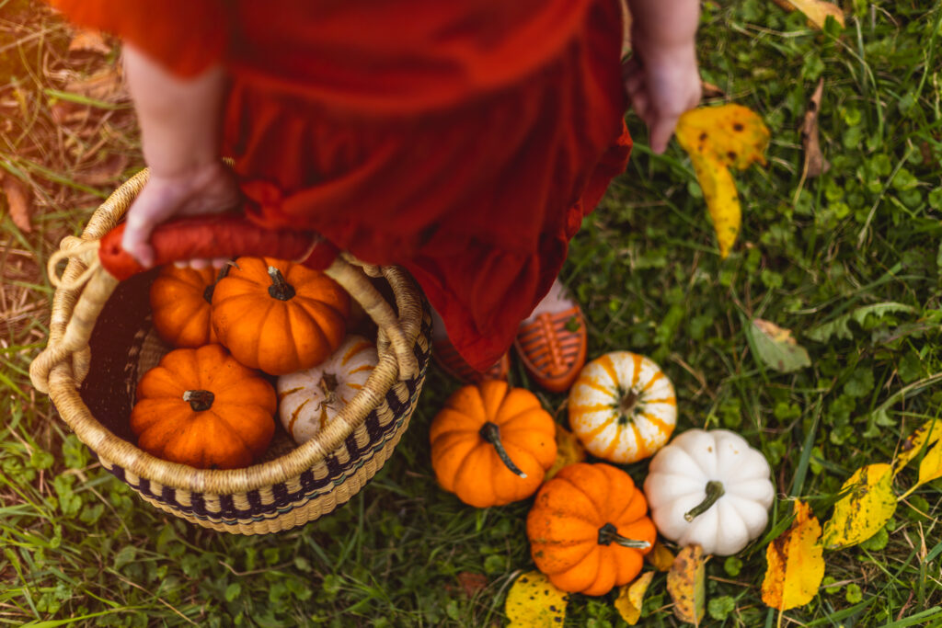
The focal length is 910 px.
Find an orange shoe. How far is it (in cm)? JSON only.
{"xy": [554, 348], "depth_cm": 76.8}
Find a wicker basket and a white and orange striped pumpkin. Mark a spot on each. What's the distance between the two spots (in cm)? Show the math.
Wicker basket: at (262, 486), depth ≈ 58.2 cm
White and orange striped pumpkin: at (623, 406), depth ≈ 73.1 cm
Difference across the image ≈ 25.8 cm
Depth difference = 73.1 - 58.2 = 14.9 cm
Distance = √(difference across the image² + depth difference²) = √(25.8² + 14.9²) = 29.8 cm
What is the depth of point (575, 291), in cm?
82.2
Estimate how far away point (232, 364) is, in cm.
65.8
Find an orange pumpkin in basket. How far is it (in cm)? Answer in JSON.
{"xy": [204, 410], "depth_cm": 63.2}
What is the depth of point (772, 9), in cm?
88.1
